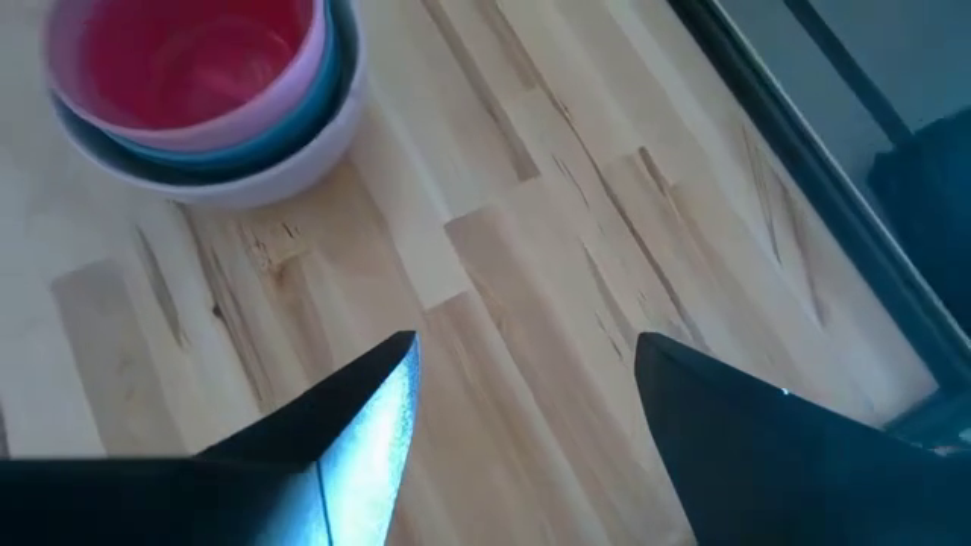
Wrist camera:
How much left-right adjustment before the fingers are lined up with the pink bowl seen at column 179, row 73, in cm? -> 21.5cm left, roughly.
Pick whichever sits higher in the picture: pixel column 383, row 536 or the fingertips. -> The fingertips are higher in the picture.
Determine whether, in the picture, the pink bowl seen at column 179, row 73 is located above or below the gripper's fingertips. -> The pink bowl seen at column 179, row 73 appears above the gripper's fingertips in the picture.
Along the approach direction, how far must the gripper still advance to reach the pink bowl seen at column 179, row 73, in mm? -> It's 254mm.
